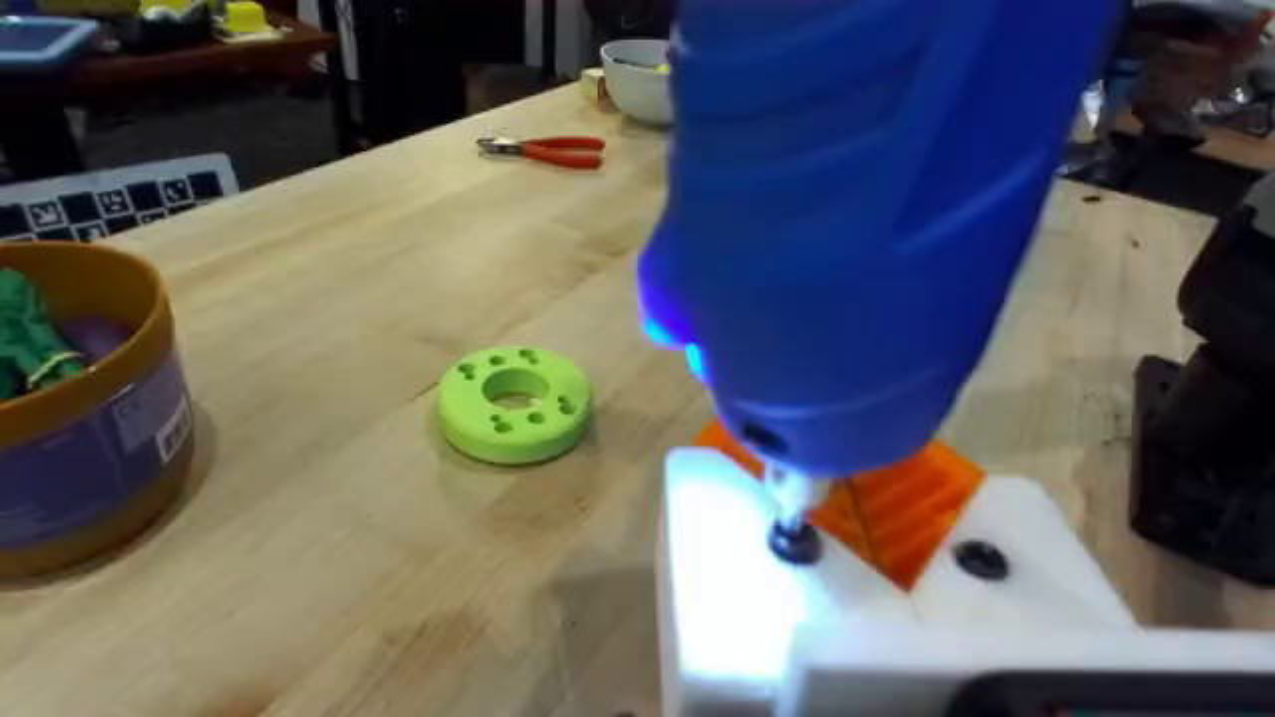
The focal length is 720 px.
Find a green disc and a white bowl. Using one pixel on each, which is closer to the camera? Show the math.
Green disc: at (514, 395), depth ≈ 43.7 cm
White bowl: at (634, 82), depth ≈ 83.0 cm
Comparison: 43.7 < 83.0
Answer: green disc
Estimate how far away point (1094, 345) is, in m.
0.55
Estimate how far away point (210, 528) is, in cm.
34.6
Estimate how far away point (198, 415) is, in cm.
40.9
